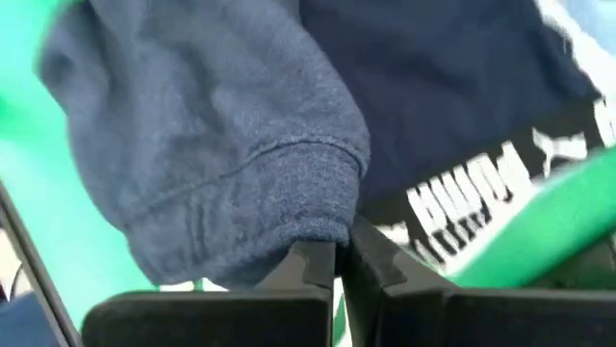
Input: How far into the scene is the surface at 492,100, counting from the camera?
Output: It's about 208 millimeters away.
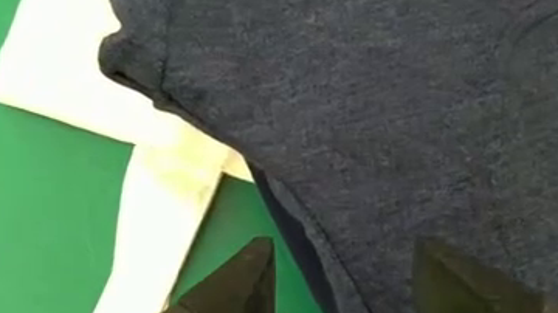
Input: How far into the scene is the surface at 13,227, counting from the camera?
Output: It's about 213 millimeters away.
